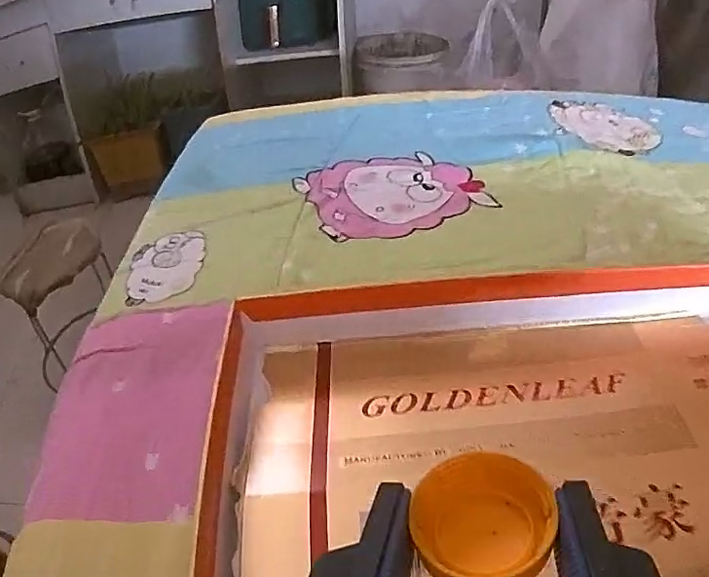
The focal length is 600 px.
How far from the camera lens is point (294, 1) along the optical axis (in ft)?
4.895

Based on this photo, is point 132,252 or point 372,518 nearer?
point 372,518

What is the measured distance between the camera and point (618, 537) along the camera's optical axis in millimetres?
183

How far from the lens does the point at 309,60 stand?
157.9 cm

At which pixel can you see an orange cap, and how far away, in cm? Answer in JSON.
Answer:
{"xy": [483, 522], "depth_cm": 10.7}

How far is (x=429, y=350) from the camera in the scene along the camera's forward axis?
0.271m

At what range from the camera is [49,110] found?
5.458ft

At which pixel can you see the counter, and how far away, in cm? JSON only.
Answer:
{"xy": [688, 211], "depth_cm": 34.8}

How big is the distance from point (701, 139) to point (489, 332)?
31.5 cm

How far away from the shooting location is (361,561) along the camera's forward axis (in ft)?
0.283

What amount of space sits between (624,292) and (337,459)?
0.153 meters

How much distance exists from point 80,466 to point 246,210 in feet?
0.675

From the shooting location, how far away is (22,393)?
1222 mm

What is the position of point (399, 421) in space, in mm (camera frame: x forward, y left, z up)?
(242, -18, -55)

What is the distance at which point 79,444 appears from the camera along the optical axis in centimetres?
25.2

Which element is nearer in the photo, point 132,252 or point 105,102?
point 132,252

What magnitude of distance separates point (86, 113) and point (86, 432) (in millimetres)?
1698

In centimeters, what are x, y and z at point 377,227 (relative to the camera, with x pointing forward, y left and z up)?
(36.1, -1.3, 3.7)

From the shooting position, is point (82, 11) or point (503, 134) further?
point (82, 11)
